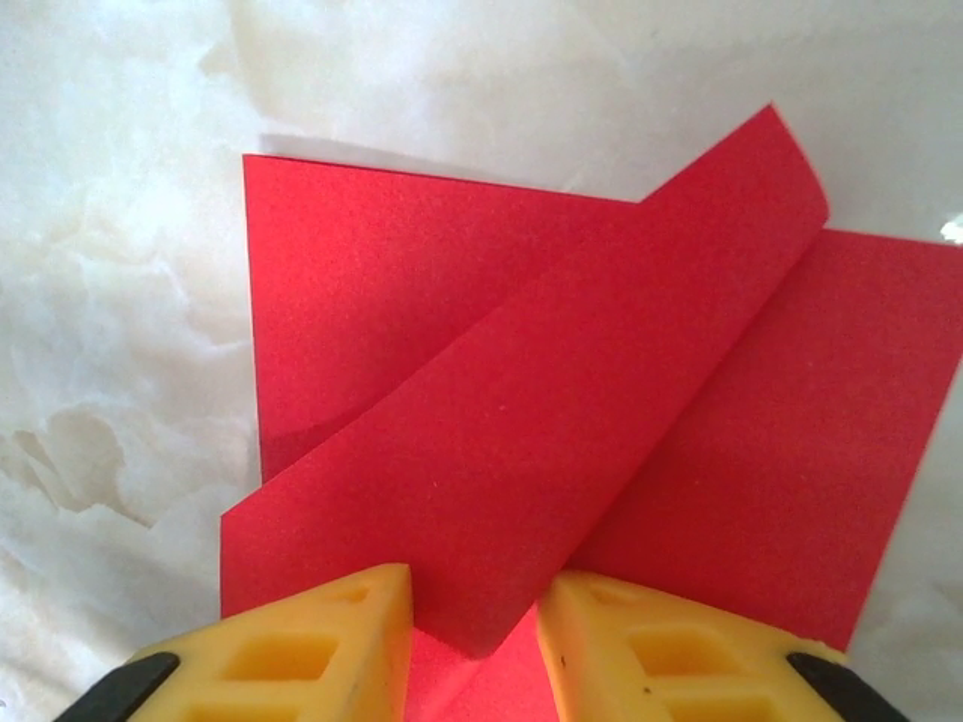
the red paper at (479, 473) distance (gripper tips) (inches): 1
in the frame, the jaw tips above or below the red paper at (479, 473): below
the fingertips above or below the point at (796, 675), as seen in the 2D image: above
